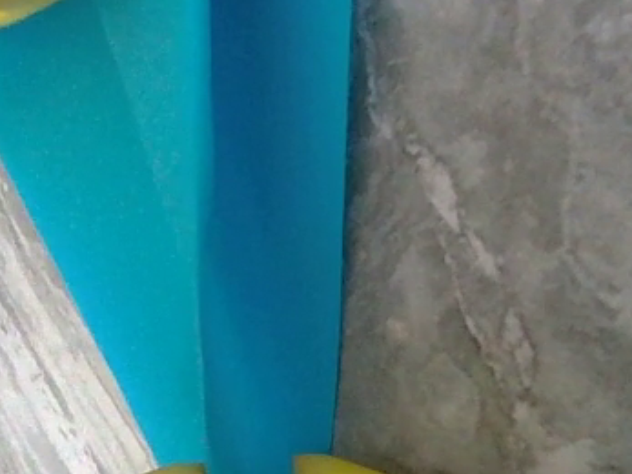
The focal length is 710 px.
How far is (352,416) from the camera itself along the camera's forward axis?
0.093 meters

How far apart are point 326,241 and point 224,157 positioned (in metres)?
0.016

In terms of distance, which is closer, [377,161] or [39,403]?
[377,161]

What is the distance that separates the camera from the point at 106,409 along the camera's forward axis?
12.9cm

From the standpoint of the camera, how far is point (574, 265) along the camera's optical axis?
7.2cm

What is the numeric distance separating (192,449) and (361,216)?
0.049m

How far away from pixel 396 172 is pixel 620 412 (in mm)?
33

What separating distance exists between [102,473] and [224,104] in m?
0.083

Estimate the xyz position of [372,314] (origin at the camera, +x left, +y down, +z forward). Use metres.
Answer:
(-0.007, 0.009, 0.088)

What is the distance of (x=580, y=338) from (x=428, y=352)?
1.7cm

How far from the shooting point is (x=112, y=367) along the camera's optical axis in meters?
0.122

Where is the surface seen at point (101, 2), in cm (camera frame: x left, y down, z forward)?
(2.9, -3.1, 9.2)

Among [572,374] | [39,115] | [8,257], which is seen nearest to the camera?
[572,374]

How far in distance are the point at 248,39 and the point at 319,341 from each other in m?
0.038

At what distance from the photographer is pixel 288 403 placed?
0.092 meters

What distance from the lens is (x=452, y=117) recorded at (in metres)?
0.077

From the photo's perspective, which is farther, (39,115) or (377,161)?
(39,115)

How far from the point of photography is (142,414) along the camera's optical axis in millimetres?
117

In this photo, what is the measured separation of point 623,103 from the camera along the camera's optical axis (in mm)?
67

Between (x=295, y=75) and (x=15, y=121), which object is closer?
(x=295, y=75)

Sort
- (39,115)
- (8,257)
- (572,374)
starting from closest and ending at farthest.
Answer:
(572,374) < (39,115) < (8,257)

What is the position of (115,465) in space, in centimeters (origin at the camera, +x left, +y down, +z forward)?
(3.7, 4.3, 13.0)

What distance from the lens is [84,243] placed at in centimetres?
12.0
